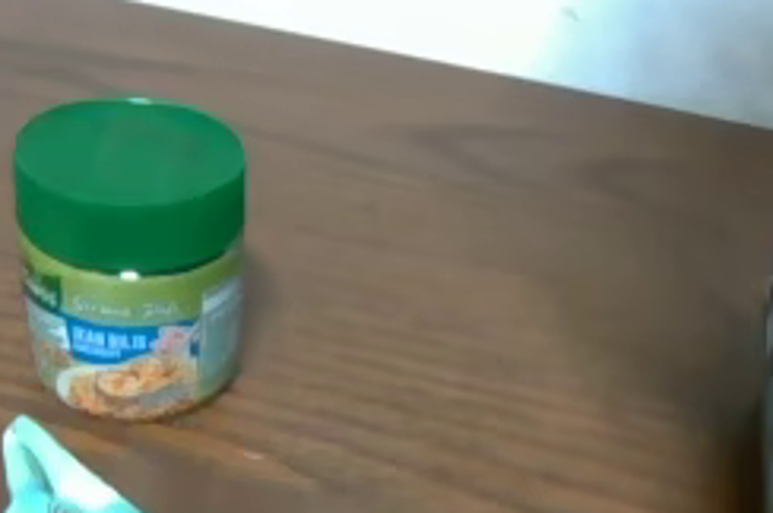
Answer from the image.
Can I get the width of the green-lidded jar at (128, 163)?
~0.061 m.
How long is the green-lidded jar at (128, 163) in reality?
~0.100 m.
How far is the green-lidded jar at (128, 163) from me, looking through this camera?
~0.297 m.
